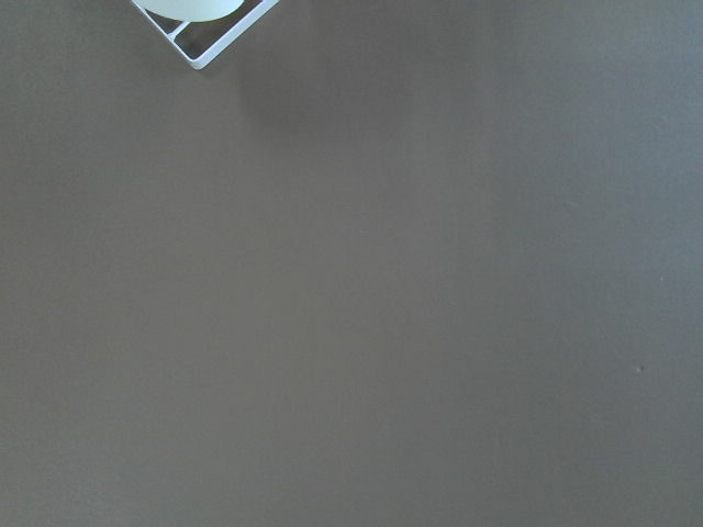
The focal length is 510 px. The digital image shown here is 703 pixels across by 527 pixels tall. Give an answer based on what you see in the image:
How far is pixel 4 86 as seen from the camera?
14.30 inches

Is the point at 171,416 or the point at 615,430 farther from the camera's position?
the point at 615,430

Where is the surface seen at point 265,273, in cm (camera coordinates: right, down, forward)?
(-6.3, 0.5, 37.1)

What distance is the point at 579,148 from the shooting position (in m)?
0.395

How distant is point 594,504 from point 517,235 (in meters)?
0.210

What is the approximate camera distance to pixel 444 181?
1.264 ft

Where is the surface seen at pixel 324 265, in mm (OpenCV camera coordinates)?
(-20, -1, 375)

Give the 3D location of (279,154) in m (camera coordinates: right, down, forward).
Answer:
(-0.053, -0.083, 0.376)

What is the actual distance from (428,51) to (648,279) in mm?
244

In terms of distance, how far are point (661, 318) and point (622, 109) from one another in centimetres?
16.6

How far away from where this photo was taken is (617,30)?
0.403 m

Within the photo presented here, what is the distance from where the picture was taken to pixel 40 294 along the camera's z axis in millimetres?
358

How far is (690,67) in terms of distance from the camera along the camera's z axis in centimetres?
40.6

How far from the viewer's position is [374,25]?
0.387m

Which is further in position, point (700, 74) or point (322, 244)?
point (700, 74)

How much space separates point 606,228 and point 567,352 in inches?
3.96

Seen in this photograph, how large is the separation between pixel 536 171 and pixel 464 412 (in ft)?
0.624

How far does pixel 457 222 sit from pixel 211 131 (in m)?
0.194

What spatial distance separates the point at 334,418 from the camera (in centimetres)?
37.0

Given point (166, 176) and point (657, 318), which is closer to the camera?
point (166, 176)

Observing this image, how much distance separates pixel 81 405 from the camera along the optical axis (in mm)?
357
